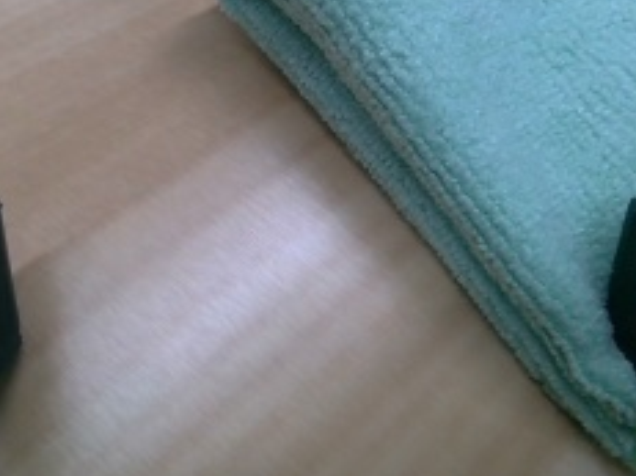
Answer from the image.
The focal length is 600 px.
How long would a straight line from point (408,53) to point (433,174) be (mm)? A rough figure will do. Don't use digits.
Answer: eighteen millimetres
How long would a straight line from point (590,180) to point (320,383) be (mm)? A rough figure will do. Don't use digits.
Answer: fifty-one millimetres
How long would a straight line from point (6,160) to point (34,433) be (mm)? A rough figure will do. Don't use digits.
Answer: forty-eight millimetres
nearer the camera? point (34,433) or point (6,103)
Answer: point (34,433)
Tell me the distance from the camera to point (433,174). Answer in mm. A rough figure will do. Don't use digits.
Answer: eighty-nine millimetres
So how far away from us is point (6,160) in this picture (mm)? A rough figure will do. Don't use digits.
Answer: one hundred three millimetres
